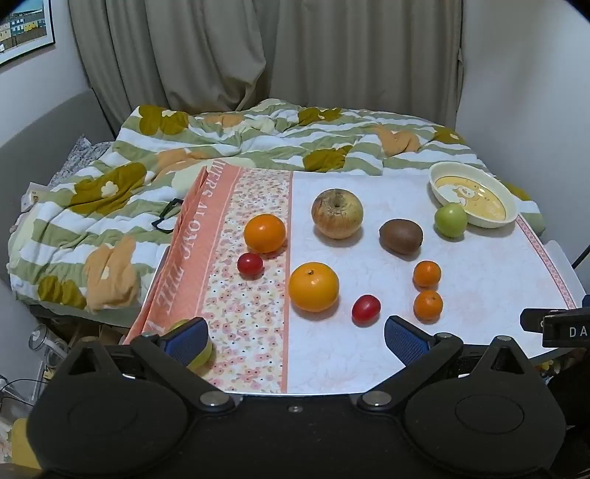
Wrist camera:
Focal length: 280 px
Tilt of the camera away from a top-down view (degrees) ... 46 deg
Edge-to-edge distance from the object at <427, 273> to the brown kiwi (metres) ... 0.031m
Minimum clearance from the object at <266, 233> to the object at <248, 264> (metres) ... 0.015m
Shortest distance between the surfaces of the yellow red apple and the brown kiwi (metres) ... 0.031m
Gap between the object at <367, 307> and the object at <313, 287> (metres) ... 0.021m
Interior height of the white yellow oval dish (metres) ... 0.029m
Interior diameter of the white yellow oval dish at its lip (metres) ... 0.191m
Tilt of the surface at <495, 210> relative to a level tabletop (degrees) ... 3 deg
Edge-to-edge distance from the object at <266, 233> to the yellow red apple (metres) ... 0.040m
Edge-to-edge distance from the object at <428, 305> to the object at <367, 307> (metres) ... 0.043m
